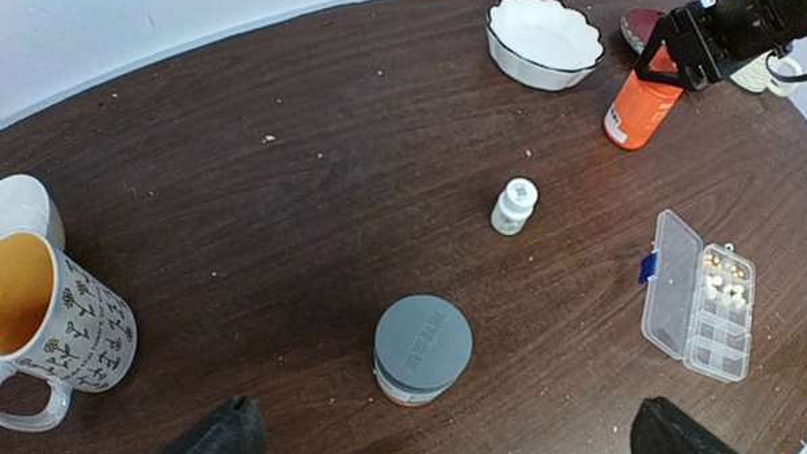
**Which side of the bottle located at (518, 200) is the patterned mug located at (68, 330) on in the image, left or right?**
Left.

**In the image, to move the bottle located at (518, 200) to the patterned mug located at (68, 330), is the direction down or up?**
Down.

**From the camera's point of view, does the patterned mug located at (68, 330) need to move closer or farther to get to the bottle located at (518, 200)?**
Farther.

